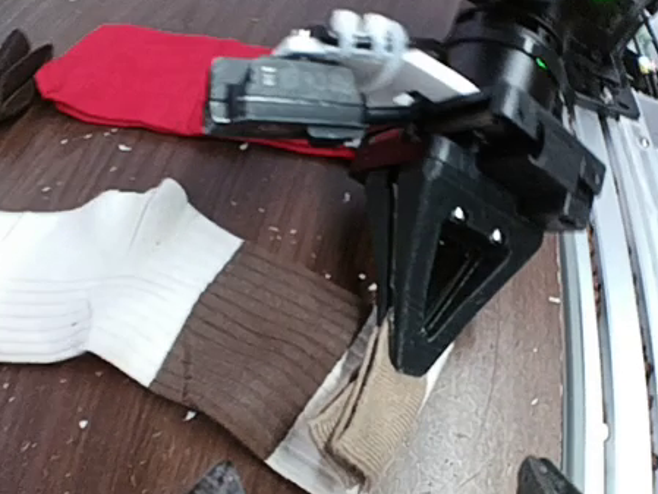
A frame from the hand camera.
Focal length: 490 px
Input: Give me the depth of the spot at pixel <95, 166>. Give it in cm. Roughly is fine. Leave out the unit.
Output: 24
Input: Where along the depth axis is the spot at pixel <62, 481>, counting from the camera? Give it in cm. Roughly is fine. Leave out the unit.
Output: 16
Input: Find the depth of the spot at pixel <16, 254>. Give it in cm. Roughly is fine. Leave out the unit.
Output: 20
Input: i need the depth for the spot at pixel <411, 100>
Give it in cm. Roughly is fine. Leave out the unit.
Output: 18
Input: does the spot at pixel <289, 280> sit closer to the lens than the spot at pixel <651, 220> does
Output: yes
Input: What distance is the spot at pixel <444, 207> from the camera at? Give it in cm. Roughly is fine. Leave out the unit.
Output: 17
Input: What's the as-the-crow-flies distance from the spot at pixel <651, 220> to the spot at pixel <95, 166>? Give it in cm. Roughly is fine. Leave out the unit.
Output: 34
